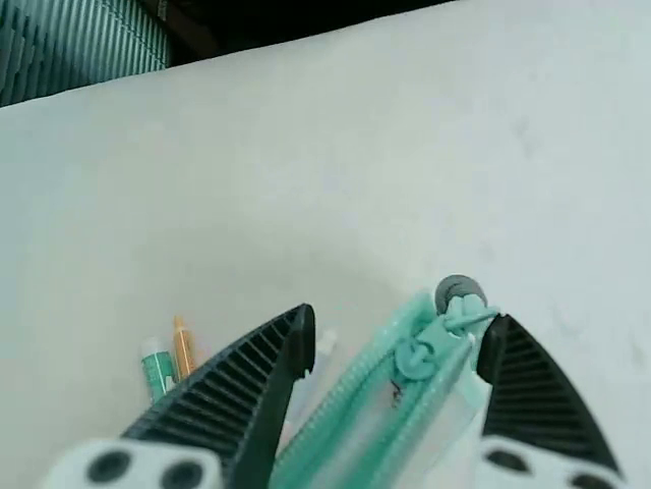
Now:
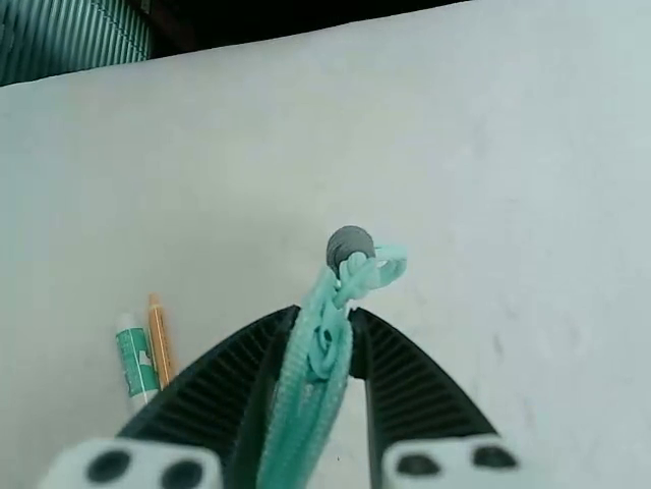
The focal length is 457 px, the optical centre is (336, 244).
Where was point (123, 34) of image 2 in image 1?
[141, 42]
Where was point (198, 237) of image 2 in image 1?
[223, 254]
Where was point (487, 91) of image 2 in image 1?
[531, 82]
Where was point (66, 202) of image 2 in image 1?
[87, 220]
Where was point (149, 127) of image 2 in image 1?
[168, 139]
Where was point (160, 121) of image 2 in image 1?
[179, 132]
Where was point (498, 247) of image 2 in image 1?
[552, 256]
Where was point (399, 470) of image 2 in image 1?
on the gripper
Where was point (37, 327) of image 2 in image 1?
[61, 352]
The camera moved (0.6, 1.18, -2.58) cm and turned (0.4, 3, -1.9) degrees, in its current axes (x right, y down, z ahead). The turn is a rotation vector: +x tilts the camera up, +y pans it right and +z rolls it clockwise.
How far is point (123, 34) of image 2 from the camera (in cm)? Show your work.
In image 1: (141, 42)
Lens distortion: small
Without the rotation = (141, 42) rotated by (-0.4, -3, 1.9) degrees = (120, 34)
Shift in x = 120 - 123 = -3 px, too small to triangulate
Depth: about 101.6 cm
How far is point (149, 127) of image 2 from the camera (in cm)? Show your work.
In image 1: (168, 139)
Lens distortion: small
Without the rotation = (168, 139) rotated by (-0.4, -3, 1.9) degrees = (144, 134)
Shift in y = 134 - 127 = 7 px, too small to triangulate
Depth: about 41.2 cm
